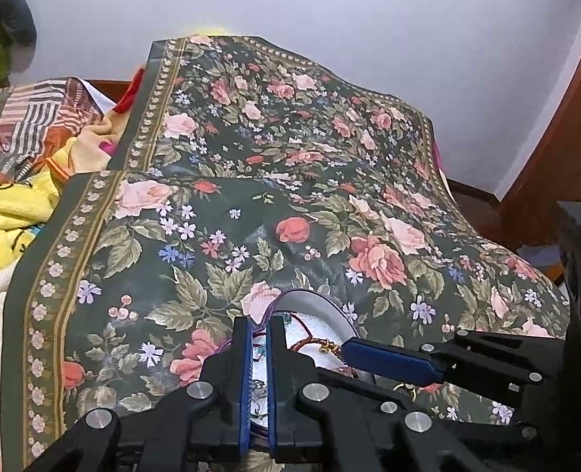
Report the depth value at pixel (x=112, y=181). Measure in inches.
roughly 10.5 in

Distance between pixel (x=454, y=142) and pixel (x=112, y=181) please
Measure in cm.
roughly 195.2 cm

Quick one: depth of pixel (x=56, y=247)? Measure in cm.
roughly 19.7 cm

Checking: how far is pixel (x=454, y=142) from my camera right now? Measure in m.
roughly 1.752 m

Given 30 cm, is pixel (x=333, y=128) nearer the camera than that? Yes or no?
no

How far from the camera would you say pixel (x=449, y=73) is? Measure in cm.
roughly 142.7 cm

